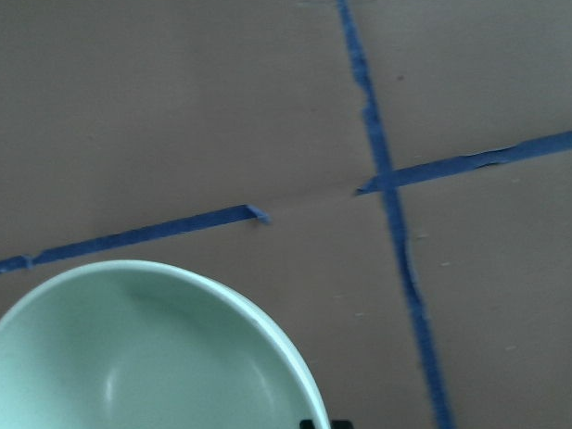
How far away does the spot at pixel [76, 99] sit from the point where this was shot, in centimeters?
30.8
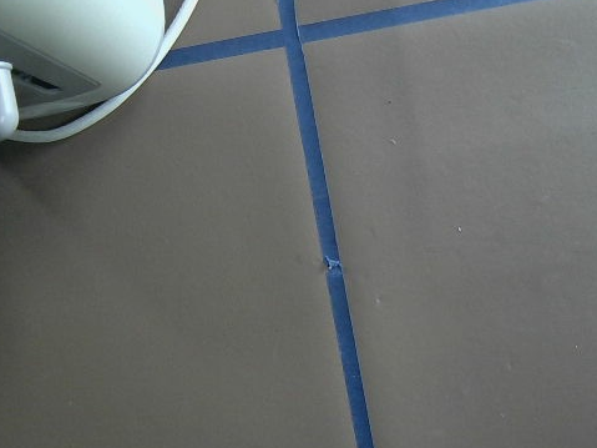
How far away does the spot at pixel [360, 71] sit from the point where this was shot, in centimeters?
33.7
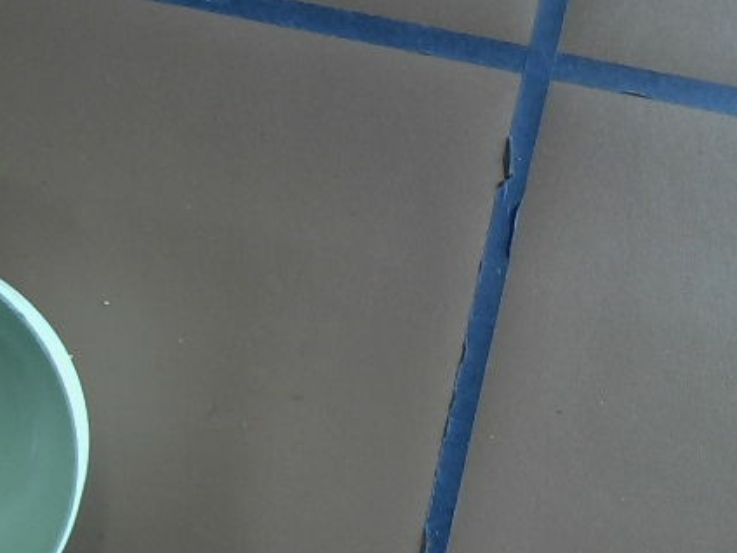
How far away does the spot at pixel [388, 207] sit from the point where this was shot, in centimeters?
29.6
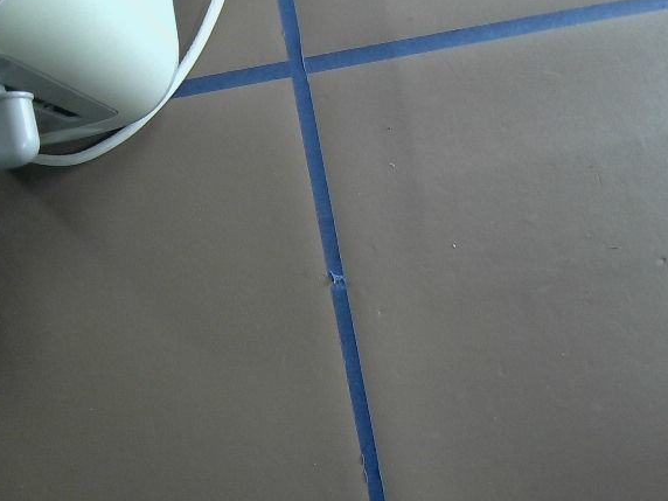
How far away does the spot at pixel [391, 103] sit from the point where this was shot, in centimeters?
33.9
